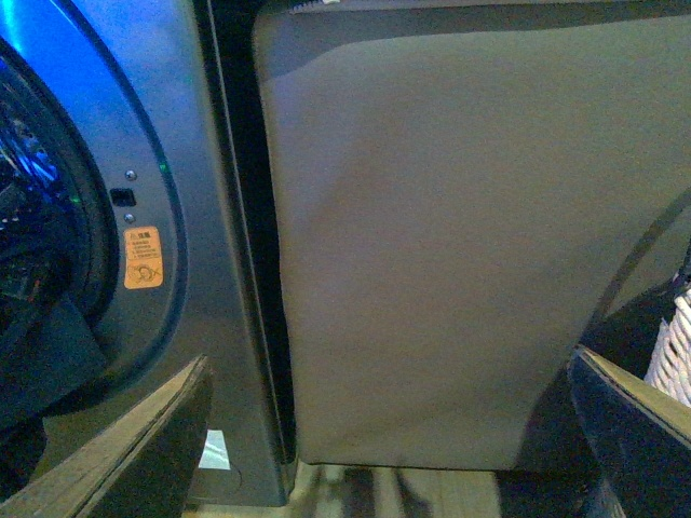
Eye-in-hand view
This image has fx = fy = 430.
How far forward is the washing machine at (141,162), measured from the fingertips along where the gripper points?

25.0 cm

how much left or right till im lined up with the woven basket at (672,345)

19.8 cm right

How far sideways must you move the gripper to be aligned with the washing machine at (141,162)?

16.7 cm left

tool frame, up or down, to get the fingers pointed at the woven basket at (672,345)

down

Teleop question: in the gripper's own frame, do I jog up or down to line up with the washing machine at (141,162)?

down

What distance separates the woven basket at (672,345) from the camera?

26.9 cm

